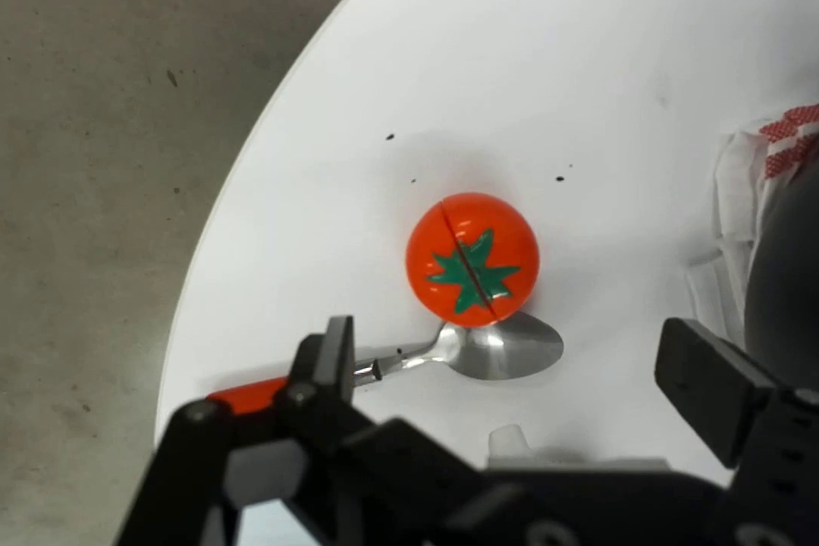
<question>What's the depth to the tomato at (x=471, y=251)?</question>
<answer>22.4cm from the camera.</answer>
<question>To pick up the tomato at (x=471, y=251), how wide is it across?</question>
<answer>Somewhere near 5.6cm.</answer>
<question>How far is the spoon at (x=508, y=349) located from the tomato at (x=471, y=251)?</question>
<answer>approx 6.4cm</answer>
